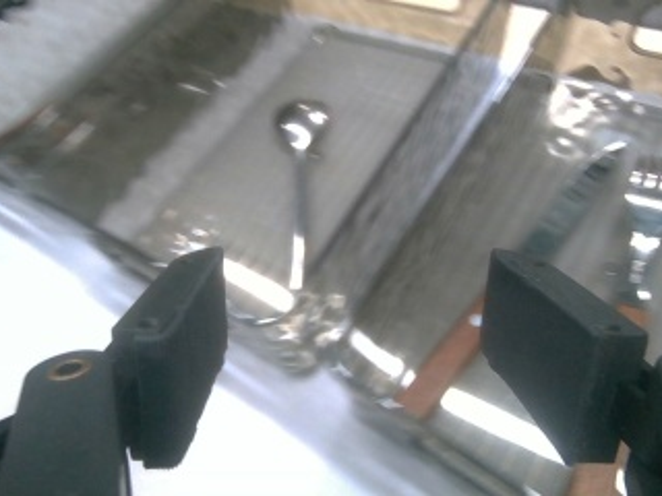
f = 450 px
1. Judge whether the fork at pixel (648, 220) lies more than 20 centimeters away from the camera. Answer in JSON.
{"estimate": true}
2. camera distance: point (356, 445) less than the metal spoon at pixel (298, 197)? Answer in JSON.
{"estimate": true}
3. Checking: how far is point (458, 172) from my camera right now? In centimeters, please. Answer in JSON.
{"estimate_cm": 19.2}
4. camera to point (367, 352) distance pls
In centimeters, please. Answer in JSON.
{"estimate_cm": 22.8}
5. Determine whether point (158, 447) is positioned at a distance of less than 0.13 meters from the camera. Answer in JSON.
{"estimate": true}
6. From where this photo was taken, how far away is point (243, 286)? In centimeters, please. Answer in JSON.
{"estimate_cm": 25.6}
